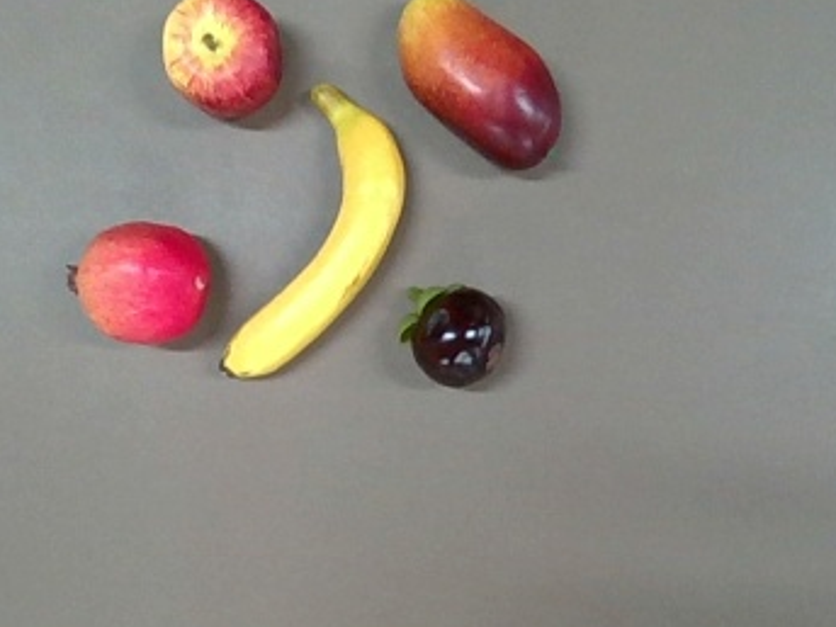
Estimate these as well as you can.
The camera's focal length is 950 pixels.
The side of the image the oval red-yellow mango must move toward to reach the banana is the left.
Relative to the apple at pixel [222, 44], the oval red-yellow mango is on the right in the image.
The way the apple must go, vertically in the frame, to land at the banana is down.
